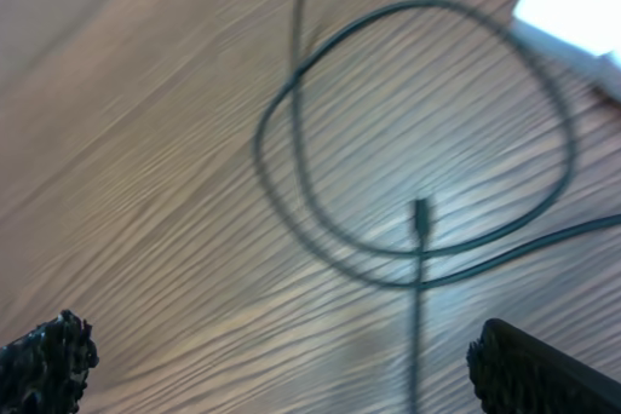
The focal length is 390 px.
right of the claw: the white power strip? True or false? true
Self-check: in my camera frame, up or down to aim at the white power strip? In image space, the end effector points at the white power strip after moving up.
fingertips to the white power strip, forward component along the gripper's pointing direction only? Only counting the approach direction, the white power strip is forward of the fingertip plane by 156 mm.
